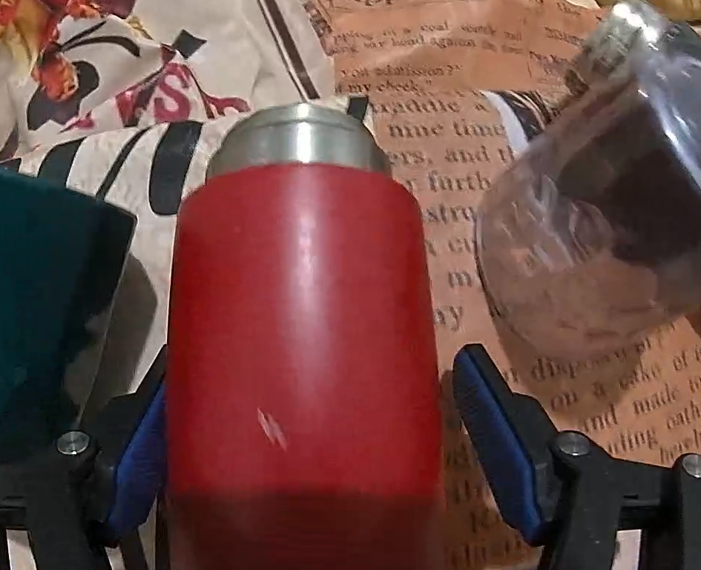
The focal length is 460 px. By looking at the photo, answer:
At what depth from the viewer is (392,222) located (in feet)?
0.299

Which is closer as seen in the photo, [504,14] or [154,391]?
[154,391]

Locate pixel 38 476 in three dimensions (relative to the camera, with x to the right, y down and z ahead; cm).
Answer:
(-5.5, 3.7, 6.3)

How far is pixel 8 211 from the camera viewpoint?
67 millimetres

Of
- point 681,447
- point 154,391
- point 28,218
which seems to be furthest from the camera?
point 681,447

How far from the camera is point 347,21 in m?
0.281

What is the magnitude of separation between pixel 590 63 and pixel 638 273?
8.9cm

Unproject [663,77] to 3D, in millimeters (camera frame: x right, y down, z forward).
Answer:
(67, -41, 72)

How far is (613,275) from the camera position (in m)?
0.095

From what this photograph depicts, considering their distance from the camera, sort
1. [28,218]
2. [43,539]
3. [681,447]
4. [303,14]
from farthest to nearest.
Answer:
[303,14], [681,447], [28,218], [43,539]

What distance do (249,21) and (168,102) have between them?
0.346 ft

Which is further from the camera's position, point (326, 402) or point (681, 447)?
point (681, 447)

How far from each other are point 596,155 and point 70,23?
0.287 meters

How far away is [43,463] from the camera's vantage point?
0.218ft

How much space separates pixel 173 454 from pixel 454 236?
10.6 cm

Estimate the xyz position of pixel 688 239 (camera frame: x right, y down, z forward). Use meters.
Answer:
(0.069, -0.007, 0.074)

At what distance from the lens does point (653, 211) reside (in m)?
0.078

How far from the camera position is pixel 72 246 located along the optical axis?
7.9cm

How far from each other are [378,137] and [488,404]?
9.9cm

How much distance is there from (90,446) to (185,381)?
0.023 metres

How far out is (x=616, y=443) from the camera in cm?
13.1

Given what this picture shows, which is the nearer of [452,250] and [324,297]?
[324,297]

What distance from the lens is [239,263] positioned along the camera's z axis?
0.272ft
